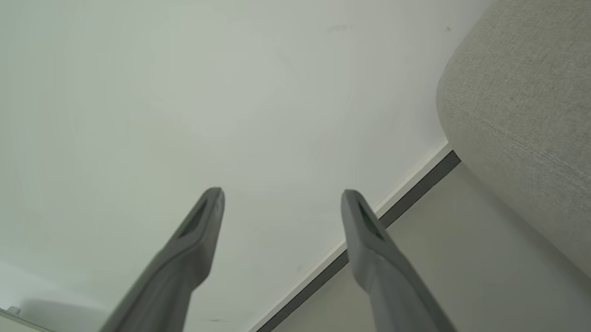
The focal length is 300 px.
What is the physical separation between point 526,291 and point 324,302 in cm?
52.2

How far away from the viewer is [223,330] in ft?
3.25

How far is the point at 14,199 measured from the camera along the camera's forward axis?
0.71m

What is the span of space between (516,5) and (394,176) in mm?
473

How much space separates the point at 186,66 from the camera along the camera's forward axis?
23.38 inches

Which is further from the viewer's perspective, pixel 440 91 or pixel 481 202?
pixel 481 202

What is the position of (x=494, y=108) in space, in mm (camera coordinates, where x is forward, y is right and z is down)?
(291, 190, -55)

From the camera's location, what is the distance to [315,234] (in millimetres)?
813

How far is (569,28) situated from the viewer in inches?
9.31

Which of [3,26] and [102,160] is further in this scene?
[102,160]

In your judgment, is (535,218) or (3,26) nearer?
(535,218)

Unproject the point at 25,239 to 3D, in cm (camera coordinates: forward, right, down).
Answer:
(76.7, -74.3, 20.2)

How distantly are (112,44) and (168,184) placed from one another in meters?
0.32

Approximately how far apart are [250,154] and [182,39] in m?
0.27

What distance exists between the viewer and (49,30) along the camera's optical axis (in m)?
0.54

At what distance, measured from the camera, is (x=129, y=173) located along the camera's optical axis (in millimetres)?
694

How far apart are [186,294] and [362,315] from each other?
75.2cm

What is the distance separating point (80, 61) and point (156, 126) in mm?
183

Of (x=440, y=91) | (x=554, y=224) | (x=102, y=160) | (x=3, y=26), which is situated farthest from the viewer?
(x=102, y=160)

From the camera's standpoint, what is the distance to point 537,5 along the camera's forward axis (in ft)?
0.91

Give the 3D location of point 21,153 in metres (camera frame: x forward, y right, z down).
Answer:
(0.651, -0.634, -0.030)

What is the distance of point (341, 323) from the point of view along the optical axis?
76.2 cm

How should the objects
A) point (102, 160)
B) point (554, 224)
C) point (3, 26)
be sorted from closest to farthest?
point (554, 224) < point (3, 26) < point (102, 160)
